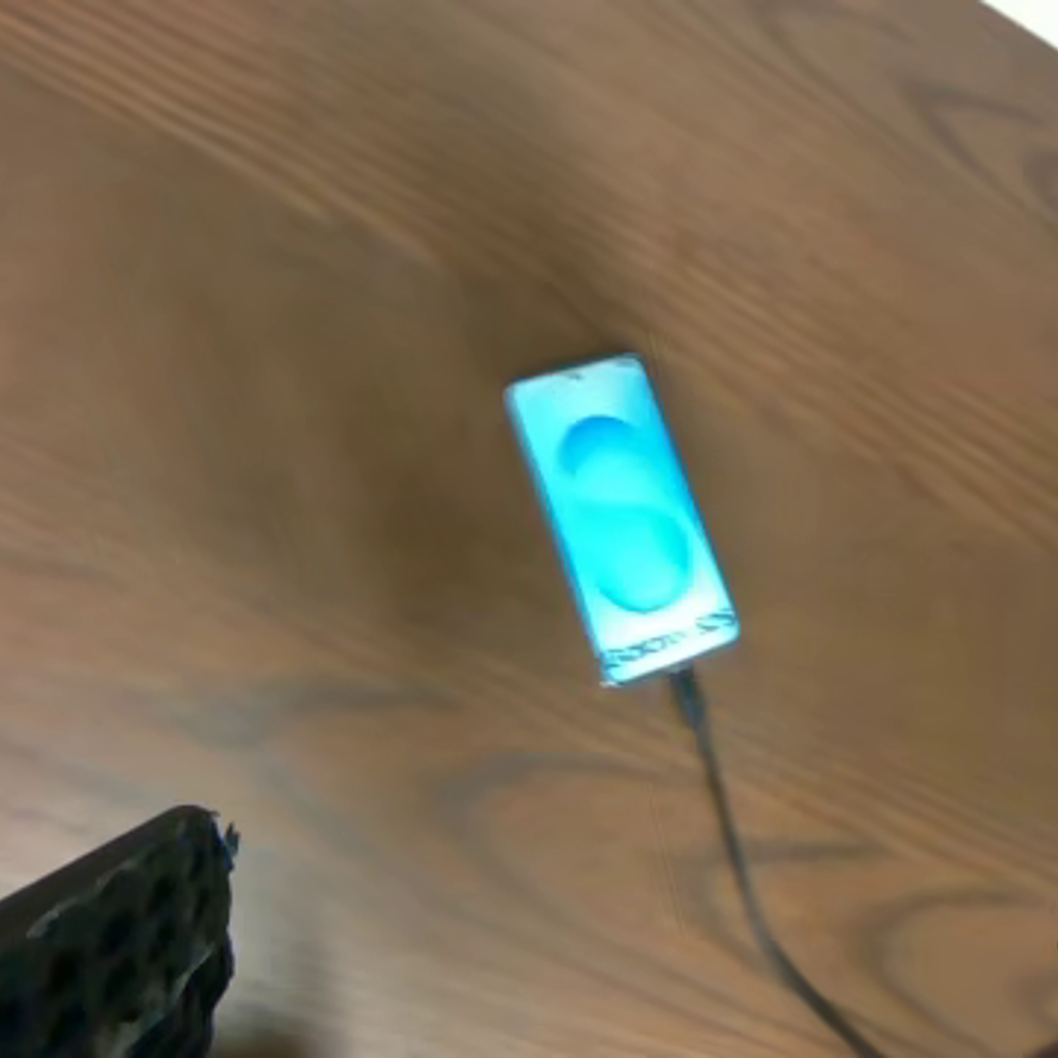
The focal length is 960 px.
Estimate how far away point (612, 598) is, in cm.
42.9
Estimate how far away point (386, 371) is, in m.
0.423
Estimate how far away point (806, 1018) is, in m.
0.423
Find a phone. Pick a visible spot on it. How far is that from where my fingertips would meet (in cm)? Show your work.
Where the fingertips would meet: at (644, 867), depth ≈ 9.5 cm
Phone: at (583, 409), depth ≈ 44.4 cm
Forward = object depth − fingertip depth = 44.4 − 9.5 = 34.9 cm
Right of the fingertips ≈ -3.2 cm
Down from the fingertips ≈ -8.9 cm
Straight-line distance = √(forward² + right² + down²) = √(34.9² + (-3.2)² + (-8.9)²) = 36.2 cm
